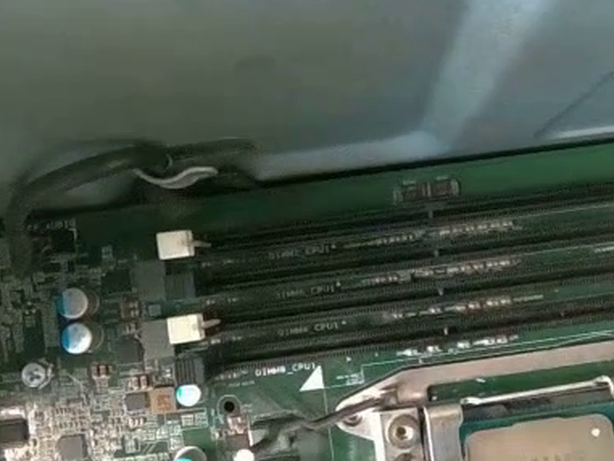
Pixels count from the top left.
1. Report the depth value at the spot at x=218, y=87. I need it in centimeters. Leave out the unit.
11
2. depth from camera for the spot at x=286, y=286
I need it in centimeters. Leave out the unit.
17
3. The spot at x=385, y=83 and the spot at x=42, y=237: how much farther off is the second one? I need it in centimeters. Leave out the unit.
7
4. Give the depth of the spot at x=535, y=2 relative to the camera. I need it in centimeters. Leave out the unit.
8
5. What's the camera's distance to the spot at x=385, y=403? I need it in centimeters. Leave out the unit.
16
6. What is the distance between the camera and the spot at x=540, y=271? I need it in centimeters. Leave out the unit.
16
